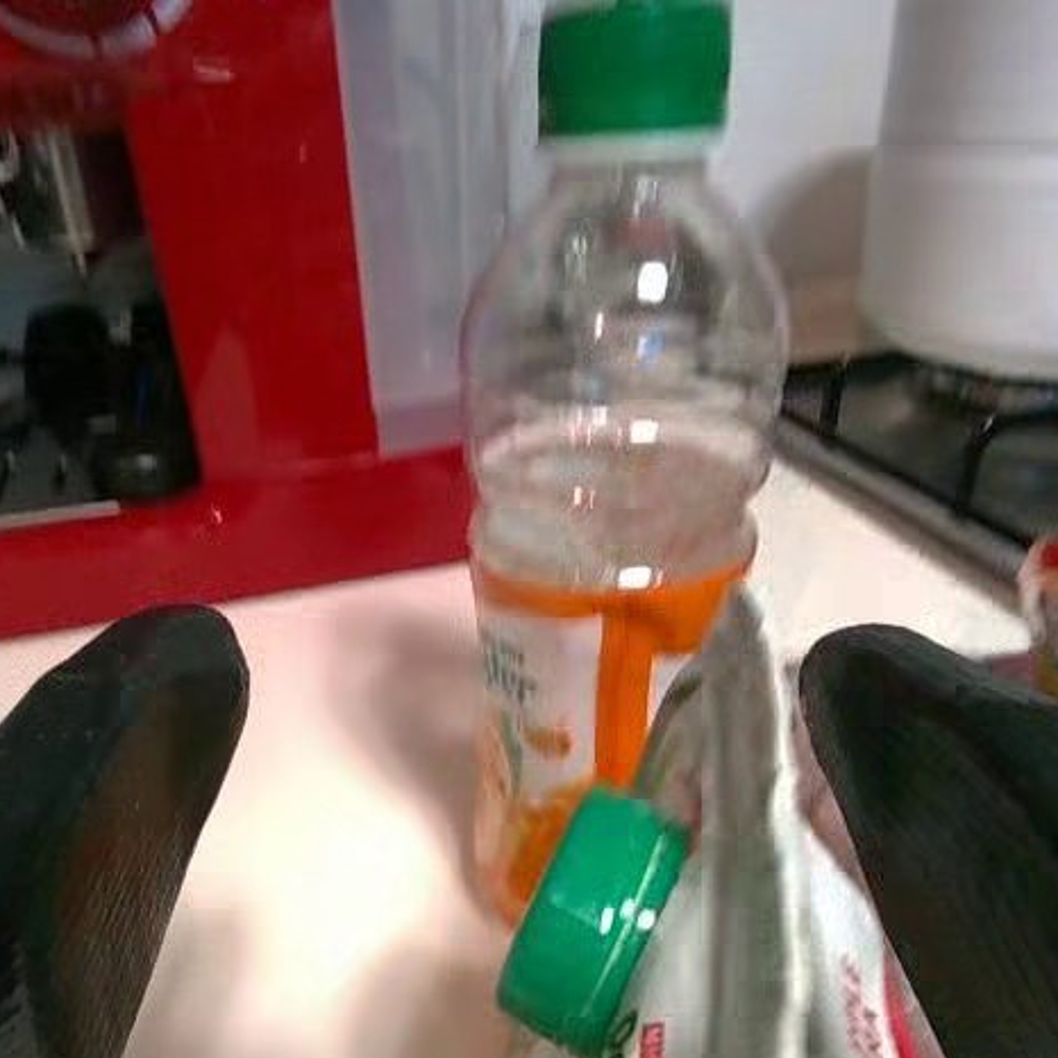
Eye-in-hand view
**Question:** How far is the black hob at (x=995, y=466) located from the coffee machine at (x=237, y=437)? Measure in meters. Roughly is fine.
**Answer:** 0.31 meters

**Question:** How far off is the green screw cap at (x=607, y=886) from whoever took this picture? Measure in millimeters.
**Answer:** 101 millimeters

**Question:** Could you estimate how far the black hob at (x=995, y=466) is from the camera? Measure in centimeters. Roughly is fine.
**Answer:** 38 centimeters

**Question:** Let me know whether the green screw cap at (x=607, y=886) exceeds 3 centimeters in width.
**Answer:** no

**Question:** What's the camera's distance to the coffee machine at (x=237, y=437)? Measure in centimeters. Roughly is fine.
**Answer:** 32 centimeters

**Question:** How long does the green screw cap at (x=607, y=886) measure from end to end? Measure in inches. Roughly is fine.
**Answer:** 1 inch

